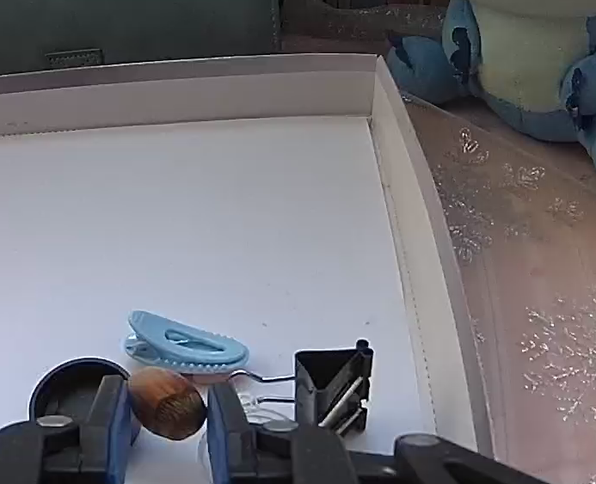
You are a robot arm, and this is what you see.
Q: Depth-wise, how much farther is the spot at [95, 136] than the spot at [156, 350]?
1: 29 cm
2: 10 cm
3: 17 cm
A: 2
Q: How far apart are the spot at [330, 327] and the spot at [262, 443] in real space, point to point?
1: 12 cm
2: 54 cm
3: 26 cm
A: 1
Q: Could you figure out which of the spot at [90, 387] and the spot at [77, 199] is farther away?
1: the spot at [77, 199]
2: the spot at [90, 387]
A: 1
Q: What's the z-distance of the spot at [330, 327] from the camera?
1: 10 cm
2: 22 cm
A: 2
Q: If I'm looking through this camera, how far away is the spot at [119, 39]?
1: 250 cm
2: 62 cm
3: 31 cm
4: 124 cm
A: 3
